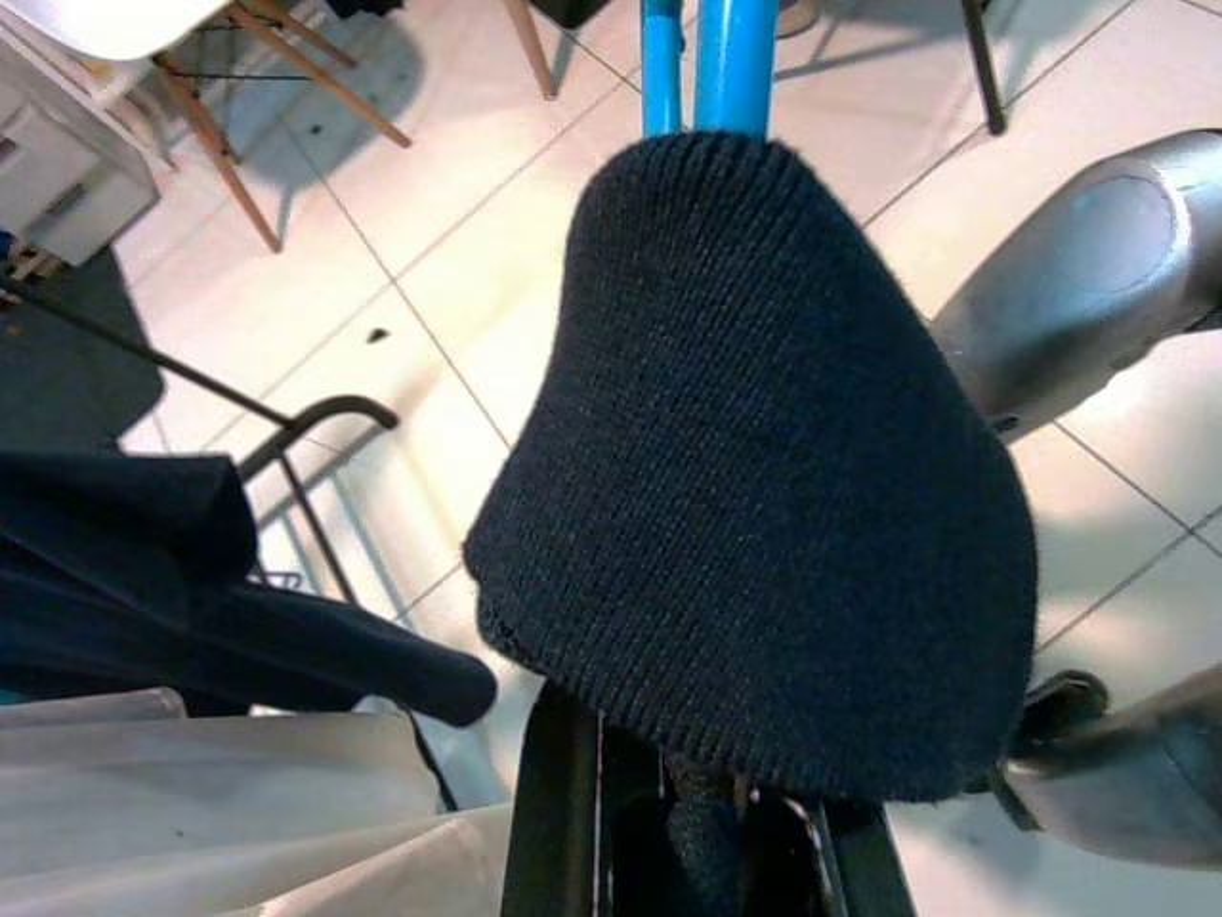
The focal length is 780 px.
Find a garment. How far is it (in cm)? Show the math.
Location: (764, 478)
Opposite edges: (696, 766), (870, 245)
Apparent span = sqrt((870 - 696)^2 + (766 - 245)^2) = 549 px
Actual span ≈ 4.9 cm
Depth = focal length * actual span / apparent span = 780 * 4.9 / 549 = 7.0 cm
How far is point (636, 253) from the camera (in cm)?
6.7
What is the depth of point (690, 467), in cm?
6.5
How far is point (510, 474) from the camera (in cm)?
8.2
